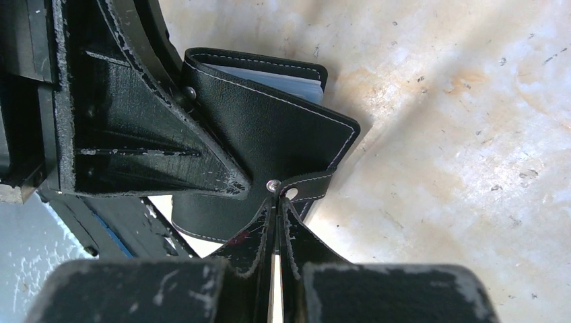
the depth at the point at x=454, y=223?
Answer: Close to 14.3 cm.
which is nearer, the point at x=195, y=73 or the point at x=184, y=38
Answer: the point at x=195, y=73
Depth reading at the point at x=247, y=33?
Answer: That's 17.0 cm.
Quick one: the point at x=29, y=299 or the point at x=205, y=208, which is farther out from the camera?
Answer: The point at x=29, y=299 is the farther one.
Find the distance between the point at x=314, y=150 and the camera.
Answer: I'd estimate 14.5 cm.
